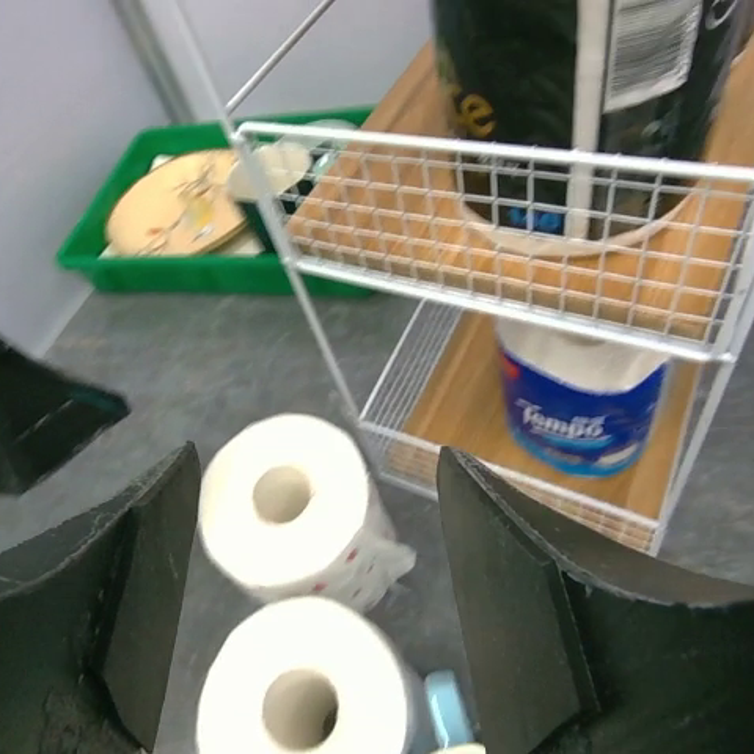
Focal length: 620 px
Q1. If you listed the objects in the order a Hebrew reader scans a line, which comes first, the dark-wrapped paper towel roll near <613, 77> or the white paper towel roll near <294, 525>?
A1. the dark-wrapped paper towel roll

Q2. From the camera's angle, does the dark-wrapped paper towel roll near <613, 77> head right if it's pushed at the white paper towel roll near <294, 525>?
A2. no

